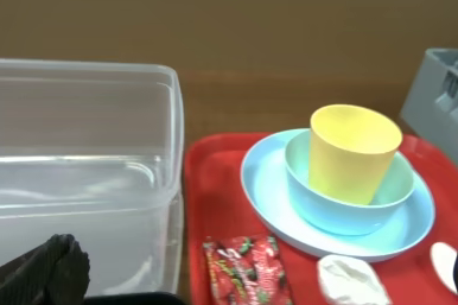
The cup near column 356, row 135 within 10 cm of the fingers' ends? True or false?
Answer:
false
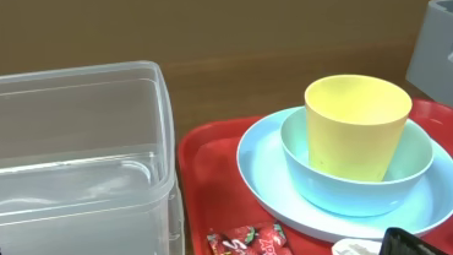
The cup near column 358, row 106 within 40 cm of the fingers' ends? True or false?
Answer:
true
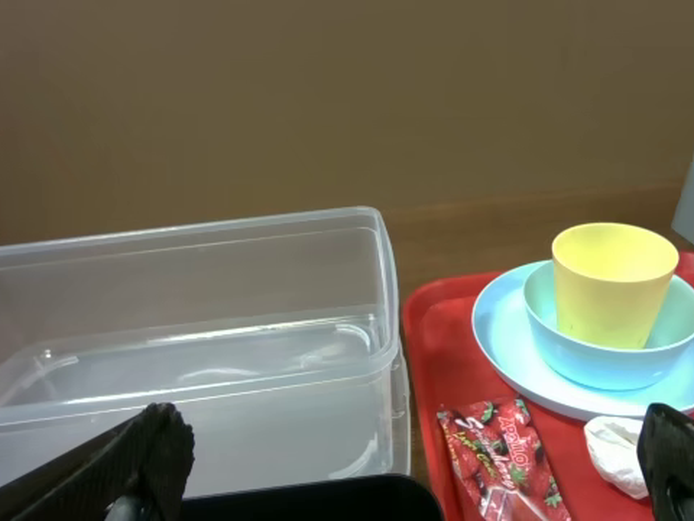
The cup near column 615, row 259 within 40 cm of the fingers' ends? True or false?
Answer:
true
